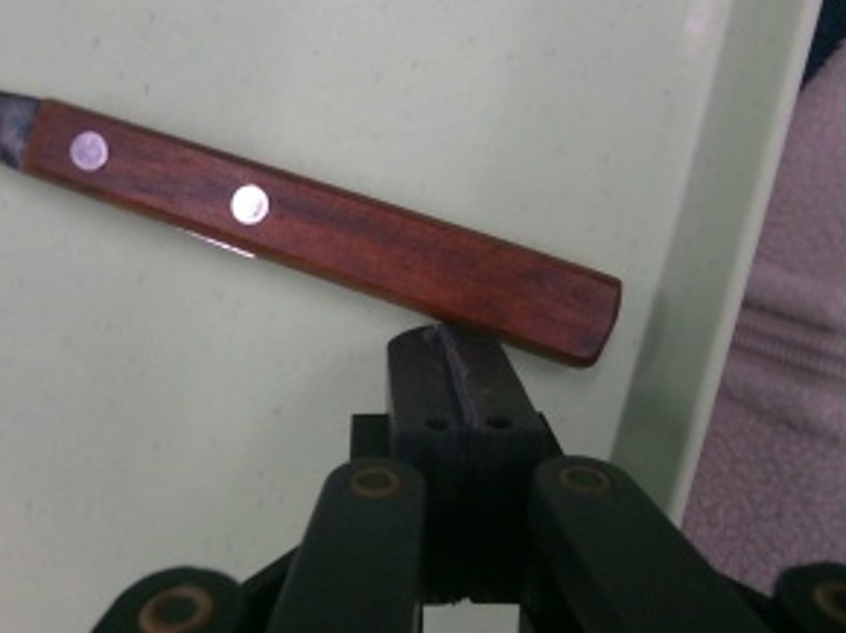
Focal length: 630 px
which direction does the handle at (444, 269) need to be dragged to reach the tray at (68, 386), right or left?

Left.

Looking at the frame, which way is the tray at (68, 386) from the handle, up or down?

Down.

So the gripper opens to 1.4 inches. Is the handle narrow enough for it? Reply YES or NO.

YES.

